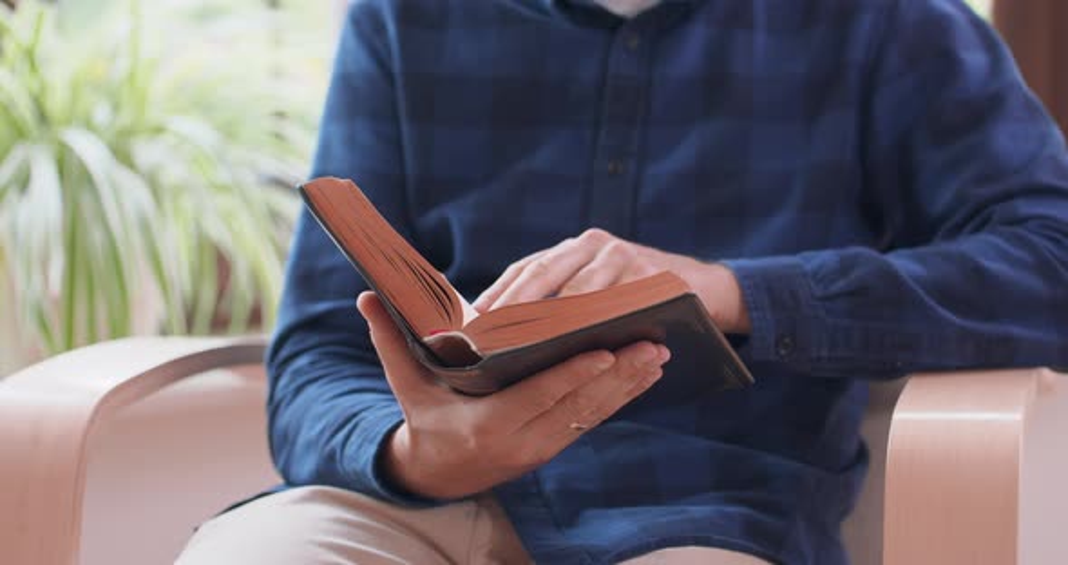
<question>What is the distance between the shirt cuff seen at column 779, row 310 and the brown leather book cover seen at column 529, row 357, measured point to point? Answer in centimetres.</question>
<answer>approx. 30 centimeters</answer>
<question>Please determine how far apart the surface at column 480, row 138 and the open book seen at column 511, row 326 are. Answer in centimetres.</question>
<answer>approx. 47 centimeters</answer>
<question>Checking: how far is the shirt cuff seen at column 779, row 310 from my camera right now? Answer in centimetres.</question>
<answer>approx. 138 centimeters</answer>
